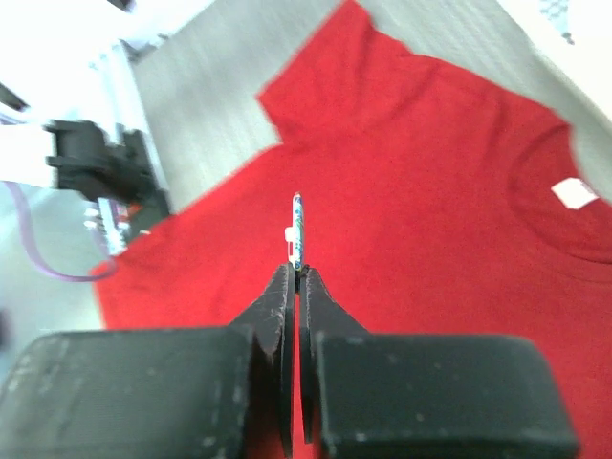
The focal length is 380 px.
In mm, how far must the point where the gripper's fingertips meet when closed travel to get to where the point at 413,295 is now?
281

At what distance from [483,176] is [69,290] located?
63.7 cm

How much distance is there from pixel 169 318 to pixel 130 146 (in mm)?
291

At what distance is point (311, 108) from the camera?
493 millimetres

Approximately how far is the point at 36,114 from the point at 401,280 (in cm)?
79.2

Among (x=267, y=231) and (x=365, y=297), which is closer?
(x=365, y=297)

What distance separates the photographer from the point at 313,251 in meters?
0.454

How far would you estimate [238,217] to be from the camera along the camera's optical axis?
1.661 feet

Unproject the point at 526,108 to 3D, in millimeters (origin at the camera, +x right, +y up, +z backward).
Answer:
(228, 125, -386)

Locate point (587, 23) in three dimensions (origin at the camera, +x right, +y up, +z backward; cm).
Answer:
(26.6, 19.5, -35.3)

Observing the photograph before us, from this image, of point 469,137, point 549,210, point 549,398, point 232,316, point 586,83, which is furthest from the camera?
point 232,316

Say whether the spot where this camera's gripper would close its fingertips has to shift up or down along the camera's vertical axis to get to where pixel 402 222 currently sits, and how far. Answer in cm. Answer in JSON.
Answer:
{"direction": "up", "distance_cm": 2.6}

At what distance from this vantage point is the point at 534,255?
360 mm

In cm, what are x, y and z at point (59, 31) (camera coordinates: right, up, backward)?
(-42.9, 34.3, -64.1)

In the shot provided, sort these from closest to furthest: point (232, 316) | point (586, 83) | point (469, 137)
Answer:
1. point (586, 83)
2. point (469, 137)
3. point (232, 316)

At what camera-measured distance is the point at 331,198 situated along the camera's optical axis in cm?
45.9

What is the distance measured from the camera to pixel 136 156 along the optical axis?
59.8 centimetres

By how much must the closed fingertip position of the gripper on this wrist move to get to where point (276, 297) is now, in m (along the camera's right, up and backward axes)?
(-0.006, -0.001, 0.045)

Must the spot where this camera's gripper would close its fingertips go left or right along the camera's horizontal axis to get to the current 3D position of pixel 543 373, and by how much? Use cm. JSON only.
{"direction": "right", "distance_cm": 2.4}

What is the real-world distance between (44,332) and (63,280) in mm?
89

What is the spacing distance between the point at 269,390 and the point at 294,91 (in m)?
0.503

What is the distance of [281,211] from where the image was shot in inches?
18.98

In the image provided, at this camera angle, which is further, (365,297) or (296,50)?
(296,50)

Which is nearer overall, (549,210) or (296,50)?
(549,210)

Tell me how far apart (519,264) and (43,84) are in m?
0.860

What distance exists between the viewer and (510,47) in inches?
16.15

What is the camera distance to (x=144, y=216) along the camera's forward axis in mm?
568
